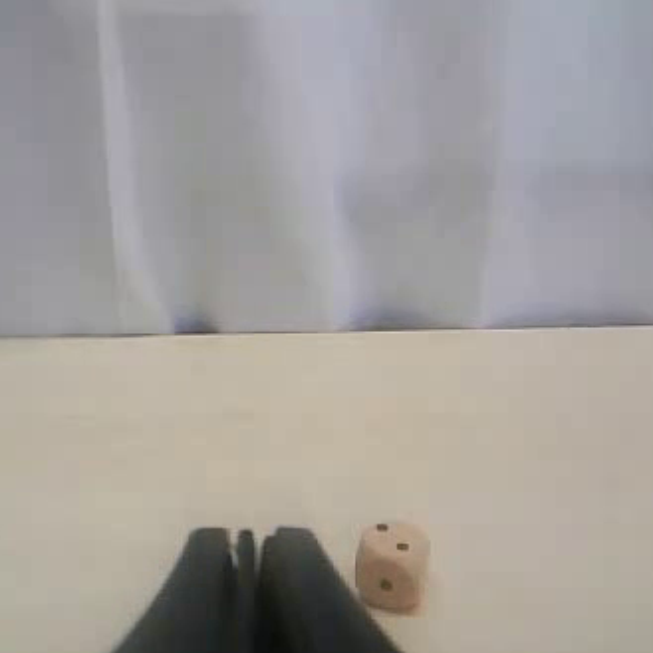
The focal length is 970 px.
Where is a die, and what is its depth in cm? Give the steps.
Pixel: (390, 566)
Edge pixels: (385, 611), (396, 524)
Size in pixels = √((396 - 385)² + (611 - 524)²) = 88 px
Physical size ≈ 3.8 cm
Depth = focal length · physical size / size in pixels = 970 · 3.8 / 88 = 41.9 cm
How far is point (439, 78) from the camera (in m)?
0.61
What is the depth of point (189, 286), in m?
0.68
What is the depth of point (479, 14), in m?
0.60
